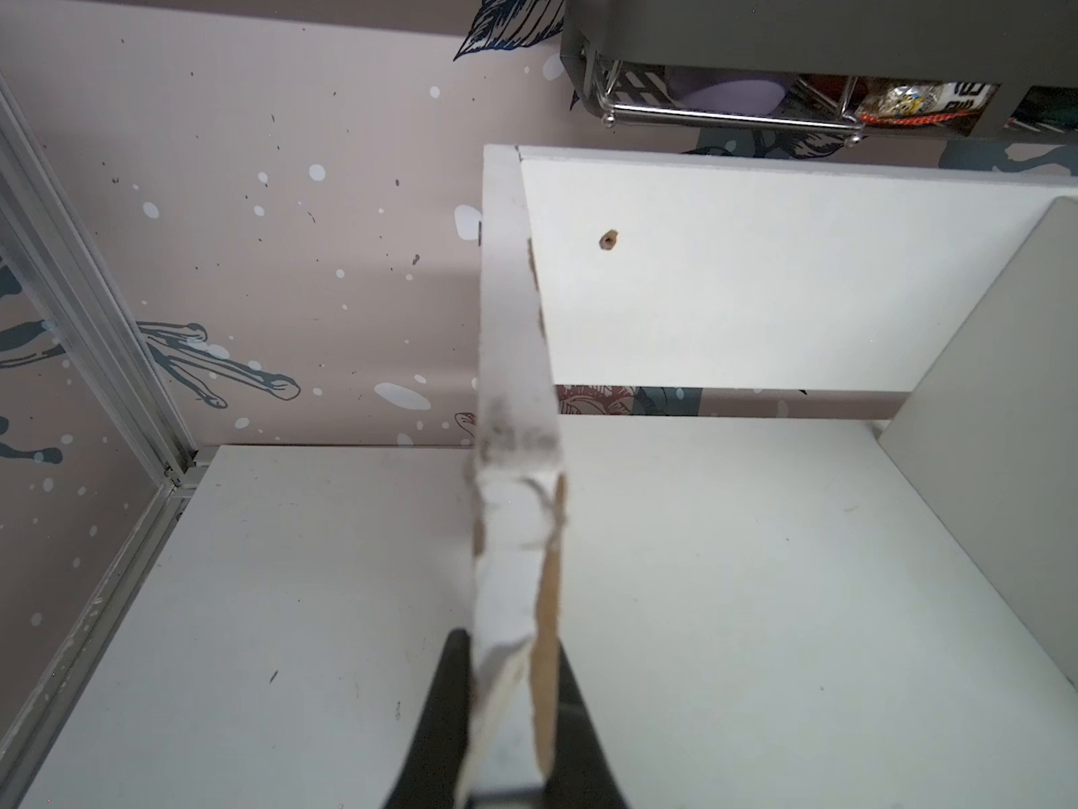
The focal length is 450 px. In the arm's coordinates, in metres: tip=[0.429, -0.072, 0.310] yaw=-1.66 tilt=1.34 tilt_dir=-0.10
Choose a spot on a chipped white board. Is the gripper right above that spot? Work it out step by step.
Chipped white board: pixel (780, 274)
Going straight down, the gripper lands at: (510, 652)
Error right in the image ≈ 0.088 m
Error up in the image ≈ 0.100 m
Image right, in the arm's axes = (cos(yaw), sin(yaw)) = (cos(-1.66), sin(-1.66)) = (-0.089, -0.996)
Image up, in the arm's axes = (-sin(yaw), cos(yaw)) = (0.996, -0.089)
Move = error right × image right + error up × image up = 0.088 × (-0.089, -0.996) + 0.100 × (0.996, -0.089) = (0.092, -0.097) m
New position = tip + move = (0.429, -0.072) + (0.092, -0.097) = (0.521, -0.169) m
Distance to move = √(0.092² + (-0.097)²) = 0.134 m
Lined up (within 0.02 m)? 0.134 ≥ 0.02, so no
